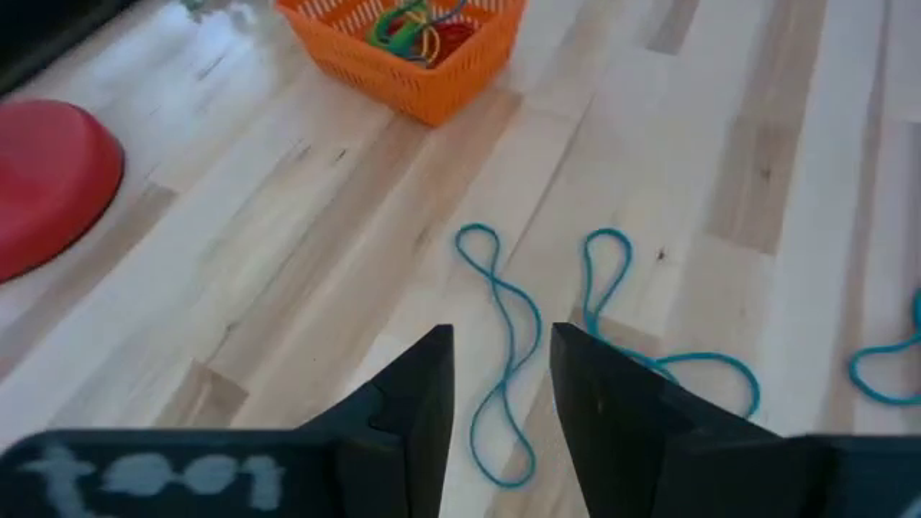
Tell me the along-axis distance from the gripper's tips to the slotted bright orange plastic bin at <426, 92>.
21.3 centimeters.
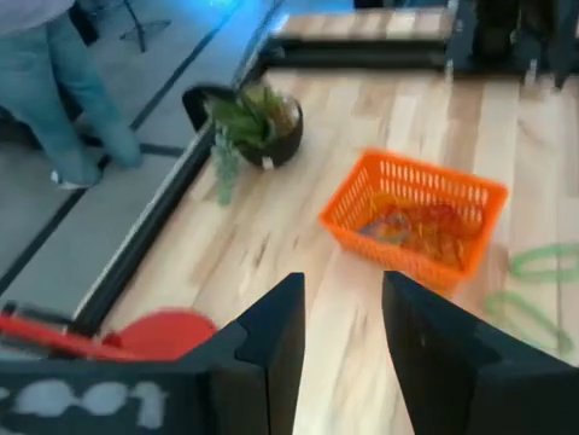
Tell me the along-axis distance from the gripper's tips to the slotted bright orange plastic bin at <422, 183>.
31.6 centimeters.
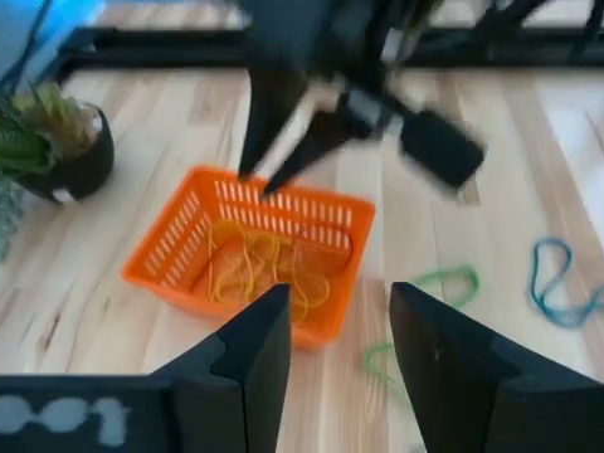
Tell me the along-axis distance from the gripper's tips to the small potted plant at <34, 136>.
23.4 centimeters.
